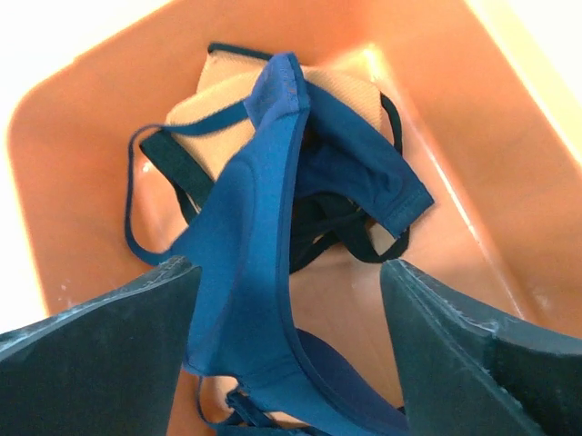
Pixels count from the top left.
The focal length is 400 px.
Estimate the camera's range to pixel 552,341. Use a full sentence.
The camera sees pixel 552,341 at a depth of 7.0 centimeters.

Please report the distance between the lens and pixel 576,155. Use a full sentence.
Pixel 576,155 lies at roughly 16.4 centimeters from the camera.

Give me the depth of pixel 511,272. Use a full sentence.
Pixel 511,272 has a depth from the camera of 24.6 centimeters.

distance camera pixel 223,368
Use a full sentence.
The scene depth at pixel 223,368 is 16.5 centimeters.

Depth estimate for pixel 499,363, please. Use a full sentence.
From the lens, pixel 499,363 is about 6.8 centimeters away.

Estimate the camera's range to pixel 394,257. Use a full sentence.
Along the camera's viewing axis, pixel 394,257 is 26.4 centimeters out.

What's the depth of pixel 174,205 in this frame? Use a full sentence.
Looking through the camera, pixel 174,205 is about 31.0 centimeters away.

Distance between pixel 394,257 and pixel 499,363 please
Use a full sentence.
The segment joining pixel 394,257 and pixel 499,363 has a length of 19.9 centimeters.

